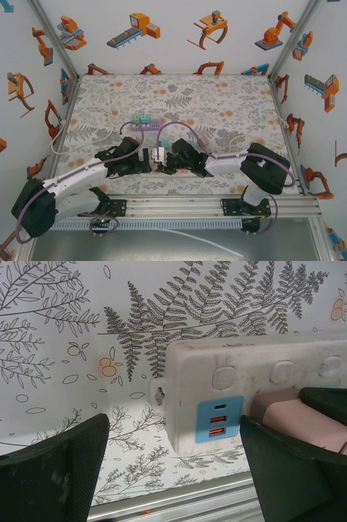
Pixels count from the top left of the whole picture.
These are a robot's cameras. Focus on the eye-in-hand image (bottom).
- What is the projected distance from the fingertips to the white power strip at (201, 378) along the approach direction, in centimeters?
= 0.6
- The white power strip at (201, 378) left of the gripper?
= nope
